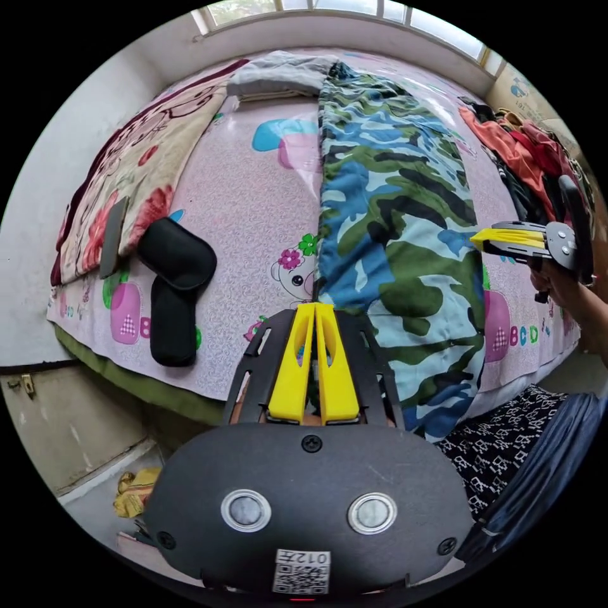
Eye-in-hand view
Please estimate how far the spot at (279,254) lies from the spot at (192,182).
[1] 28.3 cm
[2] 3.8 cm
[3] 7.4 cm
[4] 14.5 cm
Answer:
[1]
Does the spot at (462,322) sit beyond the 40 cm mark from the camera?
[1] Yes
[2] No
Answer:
[2]
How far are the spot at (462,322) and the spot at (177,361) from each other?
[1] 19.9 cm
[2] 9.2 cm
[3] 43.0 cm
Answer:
[3]
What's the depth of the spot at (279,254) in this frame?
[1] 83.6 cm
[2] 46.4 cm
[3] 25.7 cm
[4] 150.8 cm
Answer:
[3]
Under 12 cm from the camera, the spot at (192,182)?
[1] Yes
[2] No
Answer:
[2]
